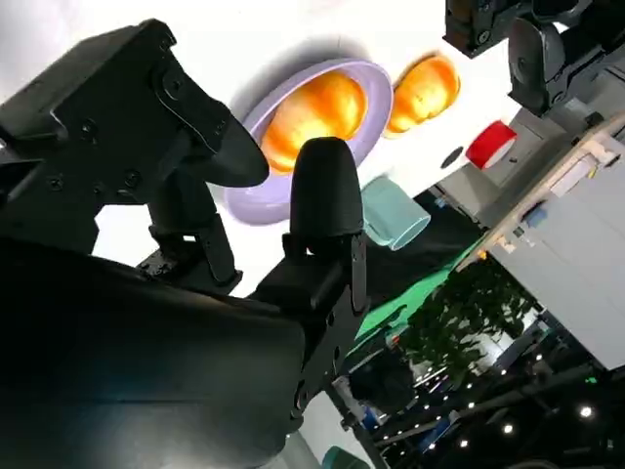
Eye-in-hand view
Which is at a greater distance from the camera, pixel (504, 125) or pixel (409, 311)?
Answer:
Pixel (409, 311).
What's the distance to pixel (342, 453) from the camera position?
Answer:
Roughly 50.1 inches.
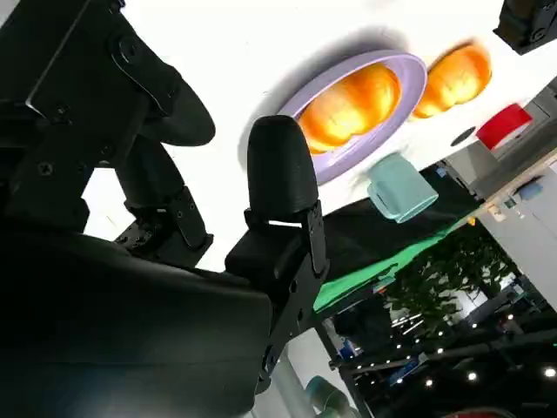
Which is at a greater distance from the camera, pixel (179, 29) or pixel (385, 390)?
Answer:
Pixel (385, 390).
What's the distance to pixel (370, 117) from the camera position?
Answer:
Roughly 11.1 inches.
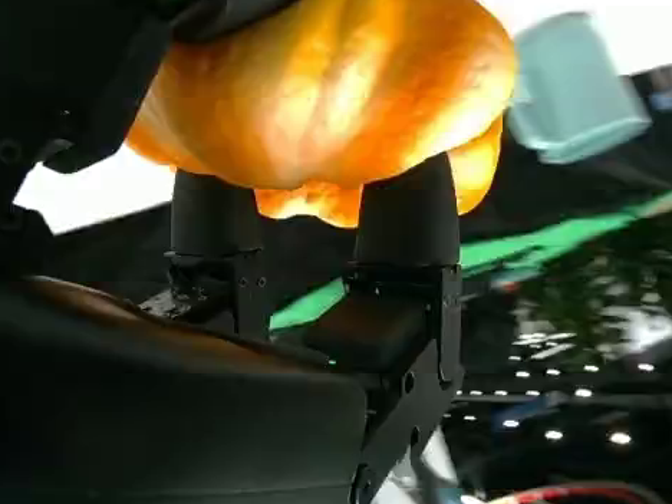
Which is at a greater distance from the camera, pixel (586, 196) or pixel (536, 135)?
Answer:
Pixel (586, 196).
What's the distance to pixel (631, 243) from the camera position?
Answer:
Roughly 122.8 inches.
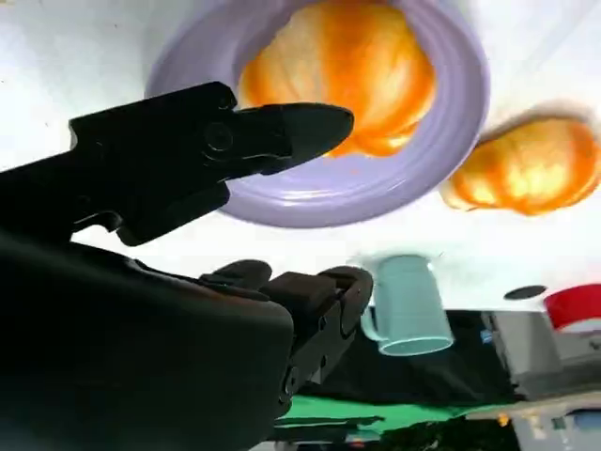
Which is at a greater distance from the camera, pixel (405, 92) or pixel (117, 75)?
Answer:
Pixel (117, 75).
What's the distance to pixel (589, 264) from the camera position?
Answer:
Roughly 18.1 inches.
